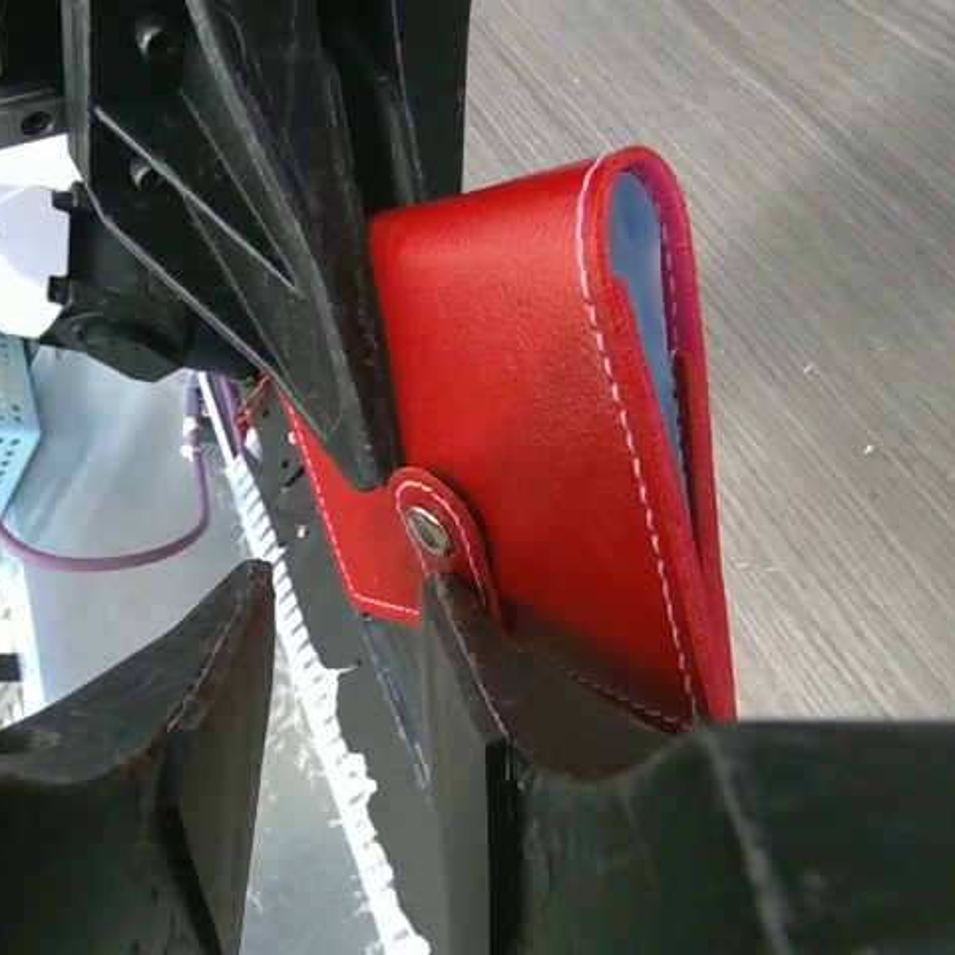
[request] side-to-side offset of the card holder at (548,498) from fingertips
No need to be exact.
[reply] Should be 3 cm to the right.
